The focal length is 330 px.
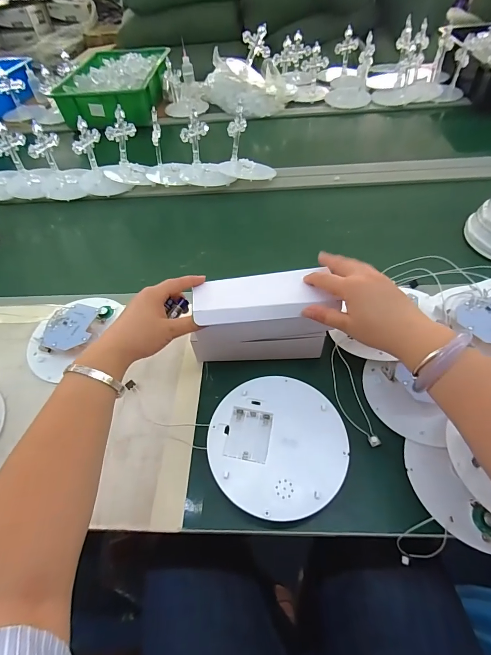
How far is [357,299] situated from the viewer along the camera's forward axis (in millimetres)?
335

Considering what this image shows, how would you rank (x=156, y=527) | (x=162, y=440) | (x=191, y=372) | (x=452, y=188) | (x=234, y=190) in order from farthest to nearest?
1. (x=234, y=190)
2. (x=452, y=188)
3. (x=191, y=372)
4. (x=162, y=440)
5. (x=156, y=527)

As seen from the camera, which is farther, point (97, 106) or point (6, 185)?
point (97, 106)

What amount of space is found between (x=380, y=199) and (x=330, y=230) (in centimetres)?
11.4

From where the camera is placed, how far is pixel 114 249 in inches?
27.86

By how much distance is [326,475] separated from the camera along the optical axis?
34.7cm

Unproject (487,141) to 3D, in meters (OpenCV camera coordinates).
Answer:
(0.670, -0.516, 0.921)

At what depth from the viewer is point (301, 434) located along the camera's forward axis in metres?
0.37

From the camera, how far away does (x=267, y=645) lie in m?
0.45

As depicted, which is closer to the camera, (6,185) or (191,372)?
(191,372)

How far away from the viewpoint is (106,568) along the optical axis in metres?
0.62

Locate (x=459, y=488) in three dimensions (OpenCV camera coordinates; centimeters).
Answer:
(22.0, 16.6, 34.1)

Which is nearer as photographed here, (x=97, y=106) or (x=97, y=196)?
(x=97, y=196)

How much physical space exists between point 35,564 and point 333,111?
108.6cm

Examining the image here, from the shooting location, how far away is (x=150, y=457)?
394 mm

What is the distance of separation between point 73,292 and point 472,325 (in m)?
0.68

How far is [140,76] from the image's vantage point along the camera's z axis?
0.90 m

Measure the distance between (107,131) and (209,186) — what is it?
0.23 m

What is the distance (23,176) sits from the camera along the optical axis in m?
0.74

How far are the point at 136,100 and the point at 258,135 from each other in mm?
367

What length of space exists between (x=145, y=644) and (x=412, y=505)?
0.39 m

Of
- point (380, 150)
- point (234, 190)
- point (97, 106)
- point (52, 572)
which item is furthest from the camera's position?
point (380, 150)

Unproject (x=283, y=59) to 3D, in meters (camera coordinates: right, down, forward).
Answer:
(0.101, -0.718, 0.889)
